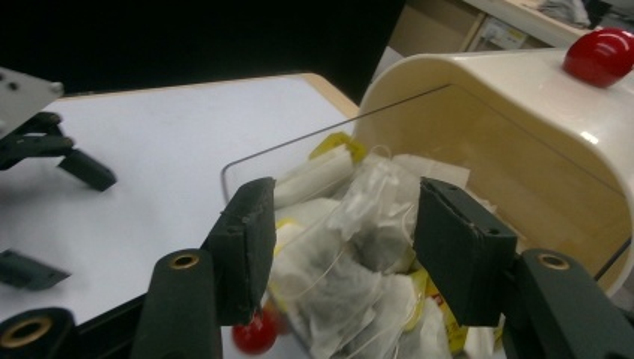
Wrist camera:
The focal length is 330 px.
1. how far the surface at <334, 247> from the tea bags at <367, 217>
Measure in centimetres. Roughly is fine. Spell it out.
two centimetres
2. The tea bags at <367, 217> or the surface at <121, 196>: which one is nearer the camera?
the tea bags at <367, 217>
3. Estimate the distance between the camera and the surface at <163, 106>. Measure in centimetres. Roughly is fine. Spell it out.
forty centimetres
